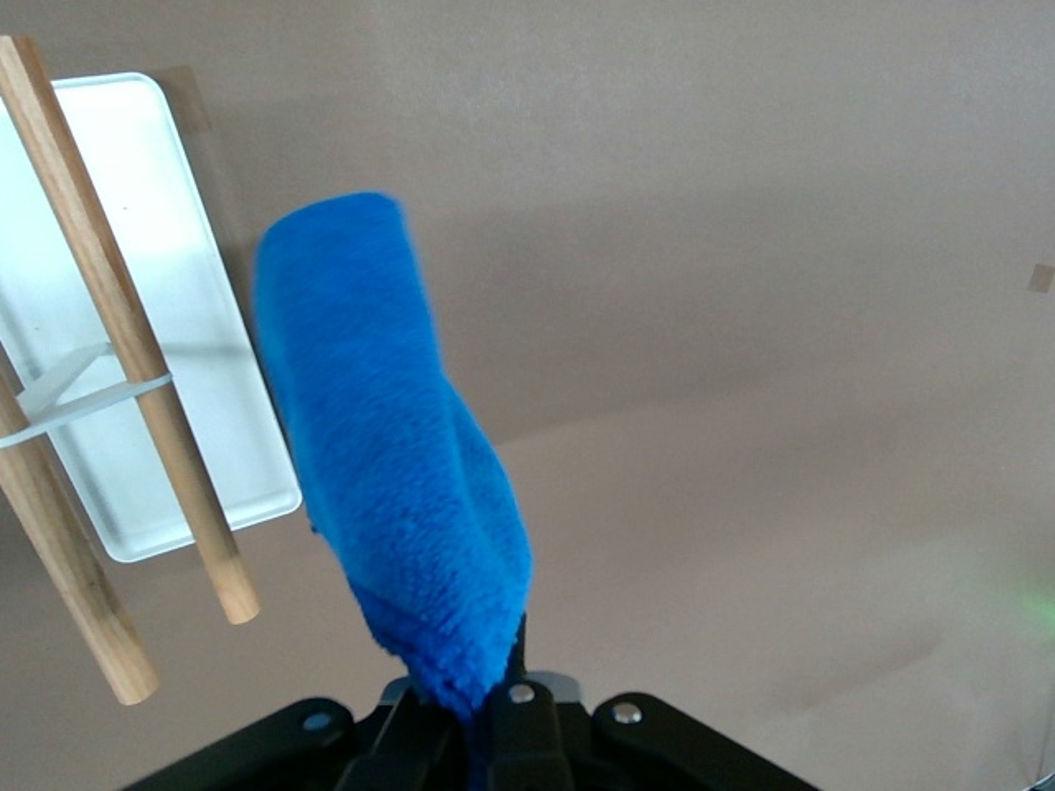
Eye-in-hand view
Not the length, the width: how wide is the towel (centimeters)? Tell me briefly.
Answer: Measured across, the towel comes to 4.0 centimeters.
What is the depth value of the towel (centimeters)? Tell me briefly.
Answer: The towel sits 12.7 centimeters from the camera.
